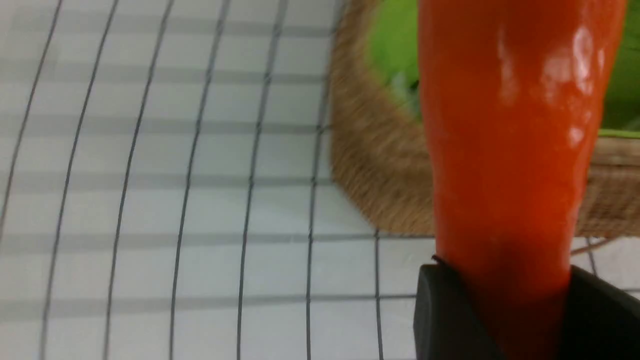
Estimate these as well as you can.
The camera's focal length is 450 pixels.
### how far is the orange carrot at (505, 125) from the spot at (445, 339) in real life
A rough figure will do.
It comes to 4 cm.

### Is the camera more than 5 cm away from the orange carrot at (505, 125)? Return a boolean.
true

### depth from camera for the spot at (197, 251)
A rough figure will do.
It's about 33 cm away.

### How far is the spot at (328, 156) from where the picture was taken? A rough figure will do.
The camera is 34 cm from the spot at (328, 156).

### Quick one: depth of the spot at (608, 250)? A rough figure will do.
Around 30 cm.

